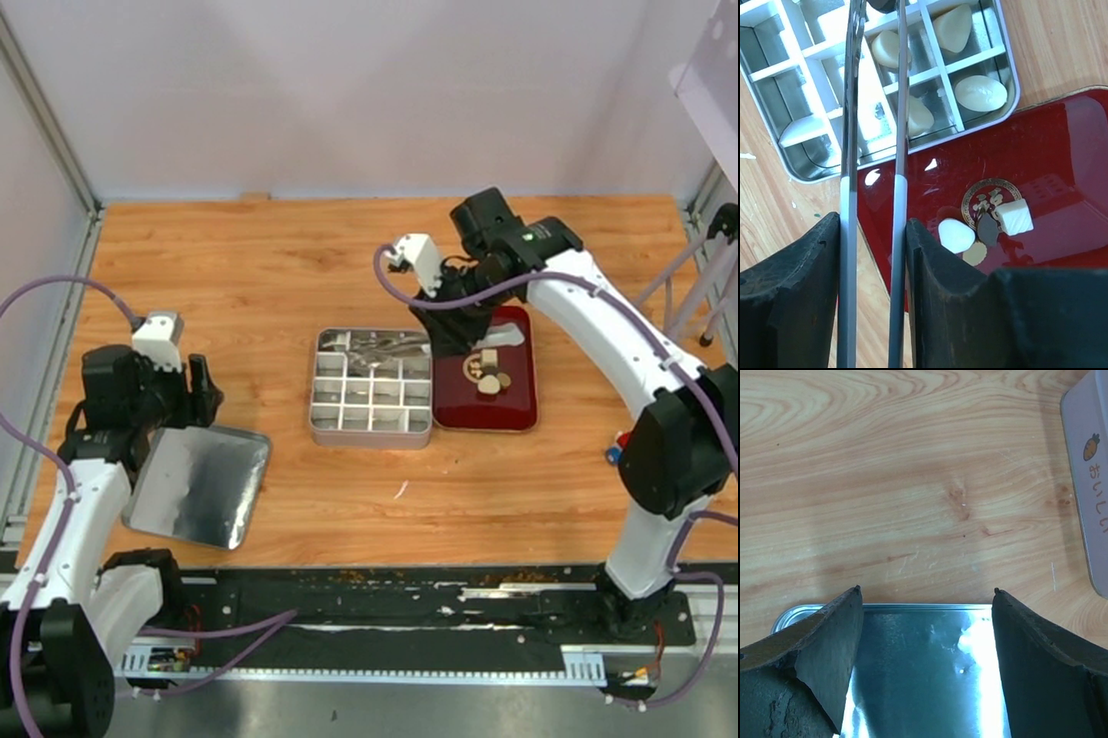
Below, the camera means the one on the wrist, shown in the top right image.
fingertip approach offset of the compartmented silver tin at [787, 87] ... 6.5in
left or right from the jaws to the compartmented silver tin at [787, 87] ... left
